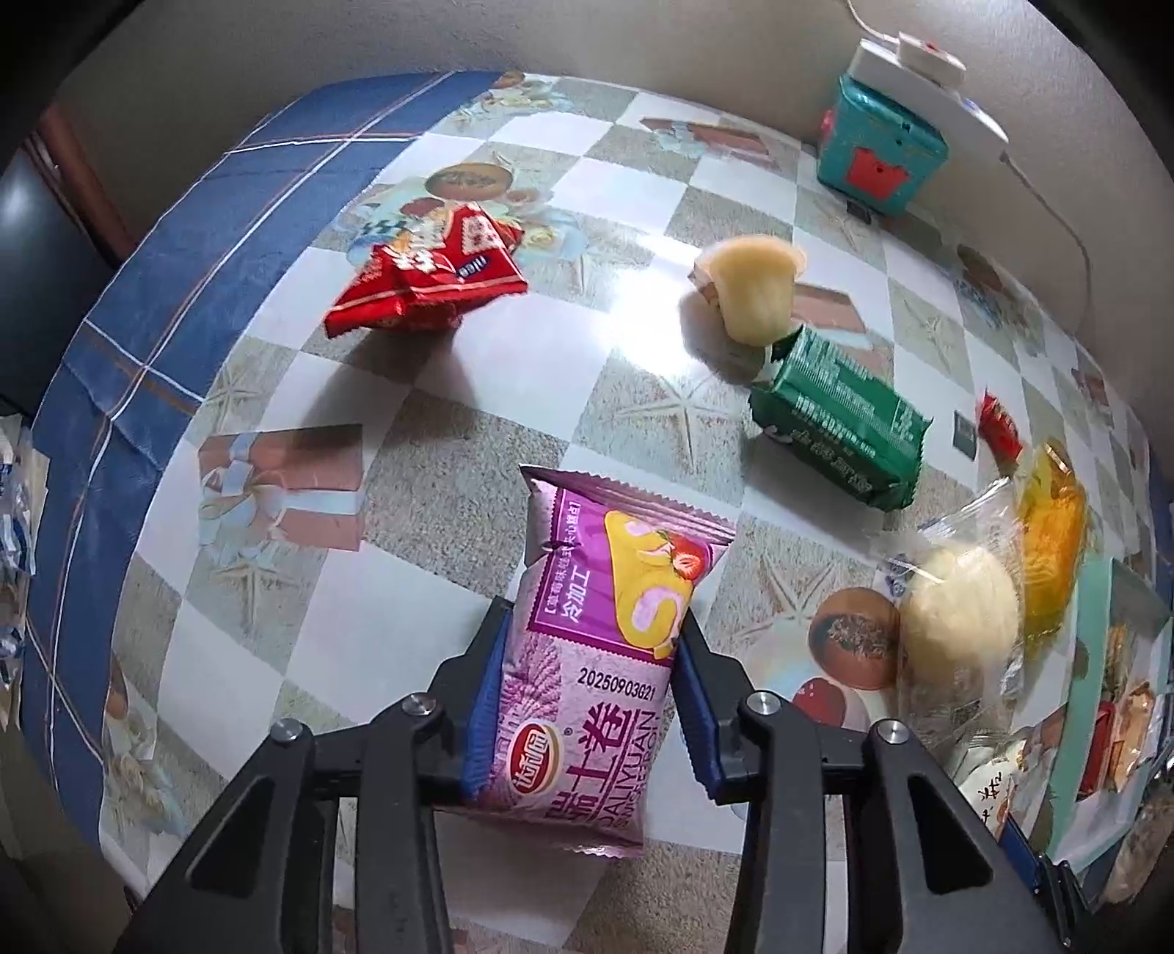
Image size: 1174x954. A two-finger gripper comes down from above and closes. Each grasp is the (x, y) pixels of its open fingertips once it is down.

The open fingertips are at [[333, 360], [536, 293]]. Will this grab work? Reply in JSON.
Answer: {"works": true}

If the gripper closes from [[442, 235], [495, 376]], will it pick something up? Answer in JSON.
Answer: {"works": true}

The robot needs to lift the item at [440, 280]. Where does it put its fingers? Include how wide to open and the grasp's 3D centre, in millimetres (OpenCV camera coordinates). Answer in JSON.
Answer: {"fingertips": [[329, 352], [531, 278]], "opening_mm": 88, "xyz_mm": [-62, -77, 160]}

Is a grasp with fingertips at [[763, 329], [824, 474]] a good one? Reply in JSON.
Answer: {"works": false, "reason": "too_narrow"}

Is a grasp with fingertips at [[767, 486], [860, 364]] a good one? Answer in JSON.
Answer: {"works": true}

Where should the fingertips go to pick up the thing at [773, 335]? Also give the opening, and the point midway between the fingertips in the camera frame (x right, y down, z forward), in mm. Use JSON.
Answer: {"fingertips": [[718, 454], [831, 339]], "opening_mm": 90, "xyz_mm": [80, -47, 165]}

